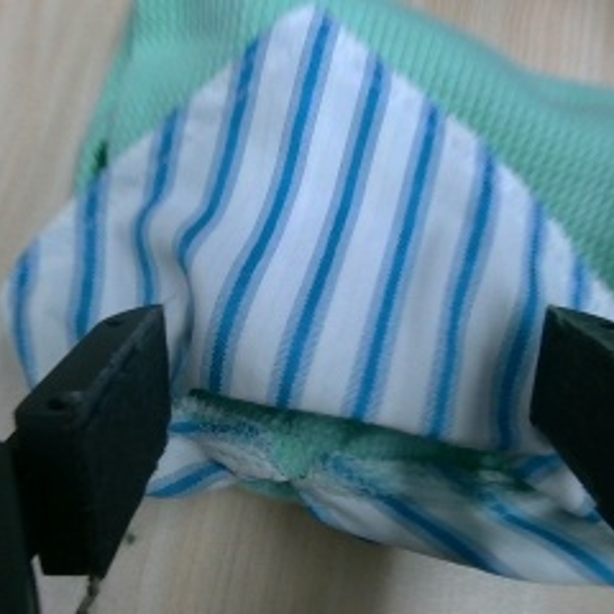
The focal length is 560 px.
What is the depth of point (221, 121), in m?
0.11
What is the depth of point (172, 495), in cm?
12.7
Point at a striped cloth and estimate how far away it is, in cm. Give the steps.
Location: (354, 262)
Edges: (136, 147), (601, 582)
Size in pixels = √((601 - 136)² + (582 - 147)²) = 637 px
True size ≈ 12.2 cm
Depth = focal length × true size / size in pixels = 560 × 12.2 / 637 = 10.7 cm
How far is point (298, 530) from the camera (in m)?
0.13
